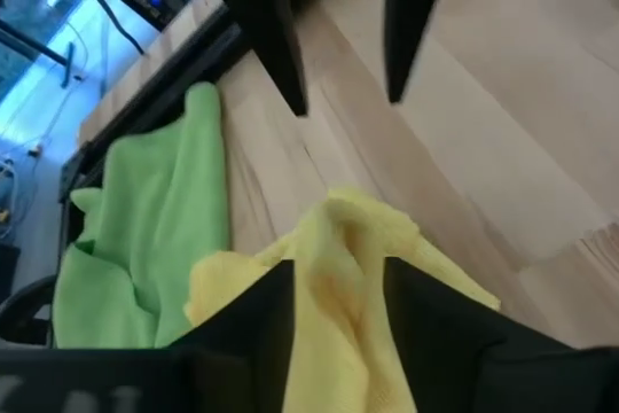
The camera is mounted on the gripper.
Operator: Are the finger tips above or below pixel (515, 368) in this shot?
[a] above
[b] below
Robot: [a]
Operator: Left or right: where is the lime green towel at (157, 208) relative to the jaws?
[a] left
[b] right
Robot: [a]
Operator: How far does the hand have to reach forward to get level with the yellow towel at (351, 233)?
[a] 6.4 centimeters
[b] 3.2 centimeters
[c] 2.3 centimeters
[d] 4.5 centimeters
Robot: [d]
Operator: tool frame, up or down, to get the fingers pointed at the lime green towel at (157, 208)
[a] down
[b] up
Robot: [a]
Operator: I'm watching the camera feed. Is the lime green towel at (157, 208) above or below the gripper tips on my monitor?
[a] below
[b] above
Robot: [b]
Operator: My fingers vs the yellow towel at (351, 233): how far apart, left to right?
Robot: Right: 1.0 centimeters.
